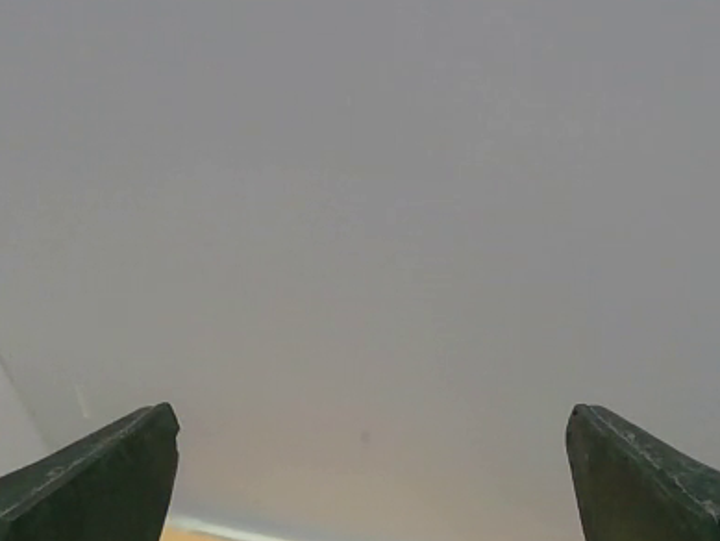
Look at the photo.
1. Which is more close to camera, pixel (87, 382) or pixel (476, 369)? Reply in plain English.
Checking pixel (87, 382) against pixel (476, 369), the one with less depth is pixel (476, 369).
2. How much distance lies between pixel (87, 382) and pixel (554, 352), point to point? Give it in m. Roughly is fine. Reply in plain English.
The real-world distance between pixel (87, 382) and pixel (554, 352) is approximately 0.26 m.
3. i need the depth for pixel (121, 165)
Give it in m. Roughly is fine. Reply in plain English.
Along the camera's viewing axis, pixel (121, 165) is 0.30 m out.
